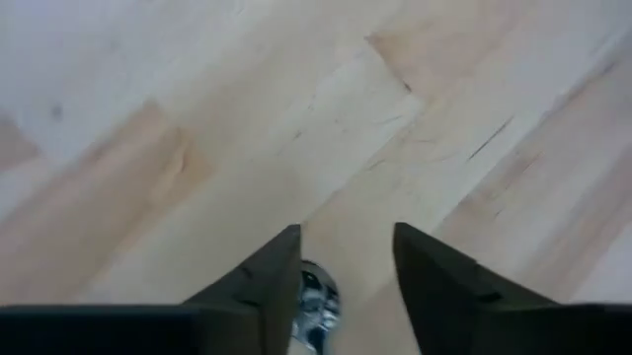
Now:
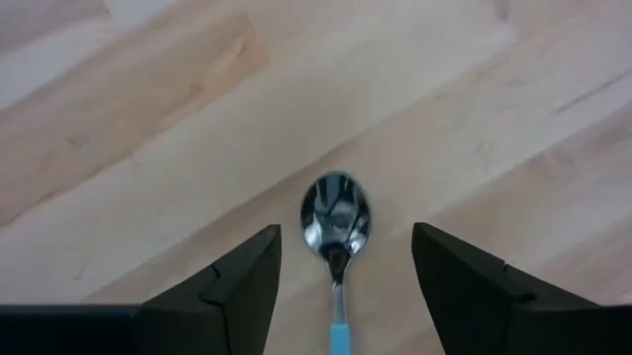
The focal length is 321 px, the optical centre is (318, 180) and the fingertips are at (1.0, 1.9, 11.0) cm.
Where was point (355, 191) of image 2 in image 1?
[320, 277]
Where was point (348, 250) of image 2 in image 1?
[325, 329]
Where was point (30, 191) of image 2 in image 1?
out of view
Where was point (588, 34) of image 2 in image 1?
[477, 88]
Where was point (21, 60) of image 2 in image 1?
out of view
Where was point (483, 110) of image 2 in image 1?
[411, 169]
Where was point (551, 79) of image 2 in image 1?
[459, 131]
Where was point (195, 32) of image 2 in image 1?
[133, 154]
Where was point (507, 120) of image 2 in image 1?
[433, 174]
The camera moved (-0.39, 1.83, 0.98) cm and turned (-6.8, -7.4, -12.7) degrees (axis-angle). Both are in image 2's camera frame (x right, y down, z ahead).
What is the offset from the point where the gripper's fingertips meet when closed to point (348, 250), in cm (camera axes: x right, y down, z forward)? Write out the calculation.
Match in image 1: (325, 329)
Lens distortion: small
Without the rotation = (325, 329) rotated by (6.8, 7.4, 12.7) degrees = (338, 288)
Disparity in y = 288 - 250 = 38 px
Pixels from centre = 288 - 180 = 108 px
Depth = (focal length * move down - pixels from centre * move ahead) / disparity = (321 * 1.83 - 108 * 0.98) / 38 = (587.43 - 105.84) / 38 = 481.59 / 38 = 12.7 cm
Right of the camera = (x - centre x) * depth / focal length = (348 - 318) * 12.7 / 321 = 1.2 cm
Down from the camera = (y - centre y) * depth / focal length = (250 - 180) * 12.7 / 321 = 2.8 cm
Offset = (right, down, depth) - fingertips = (1.2, 2.8, 12.7) - (1.0, 1.9, 11.0) = (0.2, 0.9, 1.7) cm
Between the fingers? maybe
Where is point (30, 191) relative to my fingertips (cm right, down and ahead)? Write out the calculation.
Match in image 1: out of view, so can't triangulate
Depth ≈ 13.5 cm
Right of the camera ≈ -12.3 cm
Down from the camera ≈ 0.5 cm
Offset = (right, down, depth) - fingertips = (-12.3, 0.5, 13.5) - (1.0, 1.9, 11.0) = (-13.3, -1.4, 2.5) cm
Between the fingers? no
